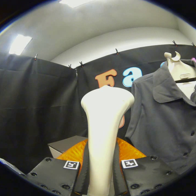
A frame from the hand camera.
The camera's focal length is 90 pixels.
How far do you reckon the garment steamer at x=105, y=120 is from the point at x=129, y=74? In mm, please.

958 millimetres

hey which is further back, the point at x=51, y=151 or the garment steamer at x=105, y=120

The point at x=51, y=151

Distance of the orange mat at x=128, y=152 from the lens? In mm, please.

82 millimetres

